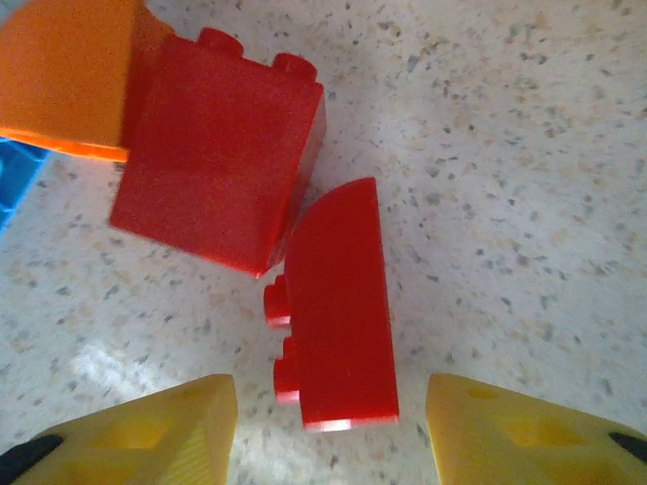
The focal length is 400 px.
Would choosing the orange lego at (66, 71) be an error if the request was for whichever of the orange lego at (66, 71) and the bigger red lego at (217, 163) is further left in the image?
no
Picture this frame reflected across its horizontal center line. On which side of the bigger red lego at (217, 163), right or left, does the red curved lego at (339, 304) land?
right
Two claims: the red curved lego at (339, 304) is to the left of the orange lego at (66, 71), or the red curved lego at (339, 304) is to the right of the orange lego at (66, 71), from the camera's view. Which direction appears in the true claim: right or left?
right
